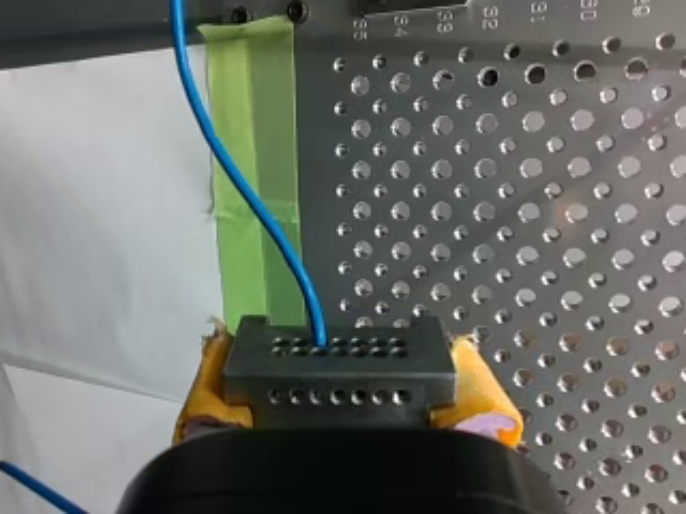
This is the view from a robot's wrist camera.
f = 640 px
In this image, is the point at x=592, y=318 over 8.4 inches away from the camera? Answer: yep
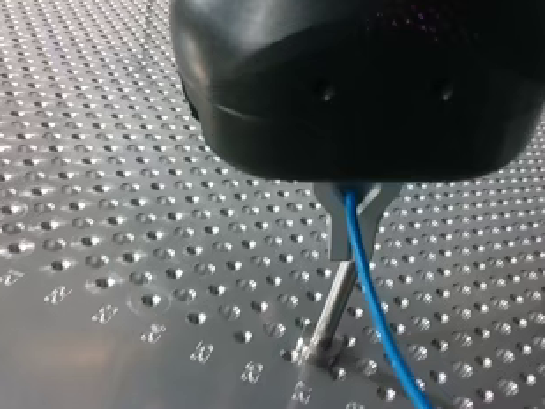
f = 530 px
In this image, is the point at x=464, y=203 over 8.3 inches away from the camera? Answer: yep
